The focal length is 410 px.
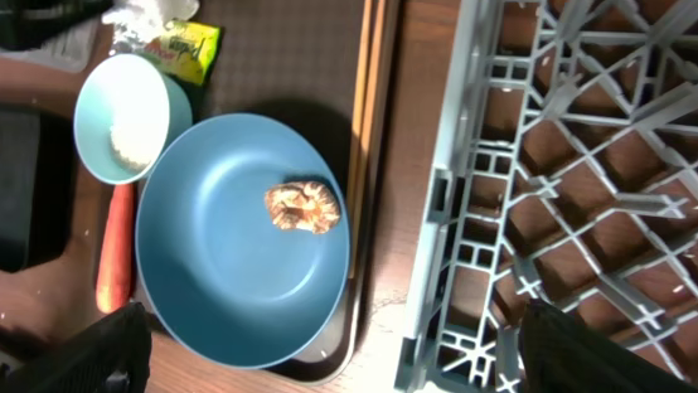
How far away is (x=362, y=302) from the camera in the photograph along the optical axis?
342mm

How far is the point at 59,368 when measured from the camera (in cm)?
6.3

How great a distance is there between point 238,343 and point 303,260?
0.287ft

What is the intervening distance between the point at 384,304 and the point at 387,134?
0.453 feet

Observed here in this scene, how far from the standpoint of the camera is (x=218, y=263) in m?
0.38

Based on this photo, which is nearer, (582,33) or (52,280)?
(582,33)

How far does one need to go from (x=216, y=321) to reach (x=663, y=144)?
1.183 ft

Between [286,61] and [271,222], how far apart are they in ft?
0.47

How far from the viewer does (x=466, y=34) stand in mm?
216

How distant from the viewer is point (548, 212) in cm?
29.3

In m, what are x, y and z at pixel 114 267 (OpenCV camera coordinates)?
(-0.235, 0.071, 0.402)

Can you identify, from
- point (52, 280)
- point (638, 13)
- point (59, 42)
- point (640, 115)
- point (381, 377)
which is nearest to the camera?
point (640, 115)

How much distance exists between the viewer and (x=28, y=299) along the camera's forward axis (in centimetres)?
48.8

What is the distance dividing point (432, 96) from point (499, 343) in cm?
18.6

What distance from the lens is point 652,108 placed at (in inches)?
9.02

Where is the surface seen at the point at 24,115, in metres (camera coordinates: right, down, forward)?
(-0.393, -0.098, 0.479)

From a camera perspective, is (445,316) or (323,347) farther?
(323,347)

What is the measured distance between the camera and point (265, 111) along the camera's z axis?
0.37 metres

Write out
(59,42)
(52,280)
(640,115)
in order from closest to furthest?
(640,115) → (59,42) → (52,280)

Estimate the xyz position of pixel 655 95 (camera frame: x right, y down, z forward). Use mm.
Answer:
(193, -64, 258)

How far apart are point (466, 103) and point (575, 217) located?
120 millimetres

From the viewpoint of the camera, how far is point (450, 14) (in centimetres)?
31.3

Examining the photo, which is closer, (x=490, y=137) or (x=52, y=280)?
(x=490, y=137)
